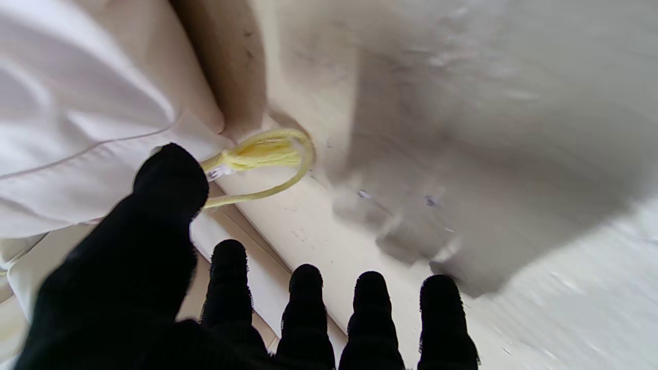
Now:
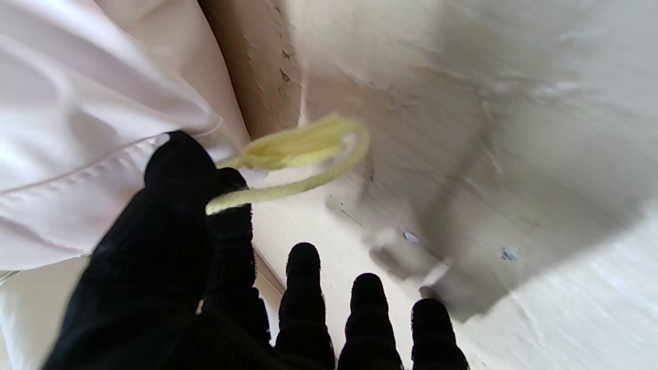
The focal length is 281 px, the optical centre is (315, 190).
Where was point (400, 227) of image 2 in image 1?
[354, 186]
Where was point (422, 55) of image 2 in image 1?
[349, 34]
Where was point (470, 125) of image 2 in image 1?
[389, 94]
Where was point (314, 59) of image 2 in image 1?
[270, 38]
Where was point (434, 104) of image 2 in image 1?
[362, 76]
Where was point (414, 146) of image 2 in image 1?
[354, 114]
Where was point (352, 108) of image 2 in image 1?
[305, 82]
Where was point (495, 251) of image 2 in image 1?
[420, 199]
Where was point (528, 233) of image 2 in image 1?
[438, 181]
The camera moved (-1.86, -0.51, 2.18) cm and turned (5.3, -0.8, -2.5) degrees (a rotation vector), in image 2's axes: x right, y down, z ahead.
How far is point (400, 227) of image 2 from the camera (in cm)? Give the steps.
In image 1: (354, 186)
Lens distortion: small
Corrected for the turn = (354, 186) rotated by (-5.3, 0.8, 2.5) degrees = (358, 214)
Parallax in x = 358 - 400 = -42 px
Pixels from centre = 358 - 315 = 43 px
Depth = (focal length * move right - pixels from centre * move ahead) / parallax = (281 * (-1.86) - 43 * 2.18) / (-42) = (-522.66 - 93.74) / (-42) = -616.4 / (-42) = 14.7 cm
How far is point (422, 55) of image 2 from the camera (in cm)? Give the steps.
In image 1: (349, 34)
Lens distortion: small
Corrected for the turn = (349, 34) rotated by (-5.3, 0.8, 2.5) degrees = (357, 68)
Parallax in x = 357 - 422 = -65 px
Pixels from centre = 357 - 315 = 42 px
Depth = (focal length * move right - pixels from centre * move ahead) / parallax = (281 * (-1.86) - 42 * 2.18) / (-65) = (-522.66 - 91.56) / (-65) = -614.22 / (-65) = 9.4 cm
